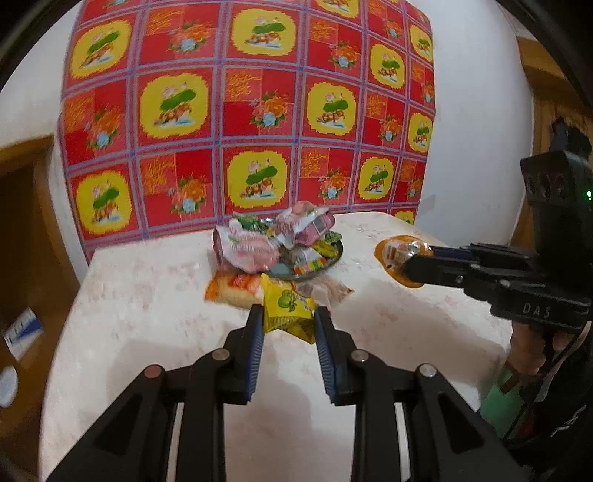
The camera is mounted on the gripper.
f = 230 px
Of the pale pink pack at (326, 291) and the yellow snack packet at (287, 306), the lower depth value goes to the yellow snack packet.
The Euclidean distance from the pale pink pack at (326, 291) to the white table at (148, 315) measures 19 centimeters.
The white table at (148, 315) has a depth from the camera of 20 centimeters.
The spot at (430, 194) lies at a distance from the plate at (335, 260) of about 58 centimeters.
From where the picture was taken, the plate at (335, 260) is about 28 centimeters away.
The estimated depth of the orange bag at (234, 289) from the camera is 22 centimeters.
The spot at (430, 194) is at a depth of 63 centimeters.
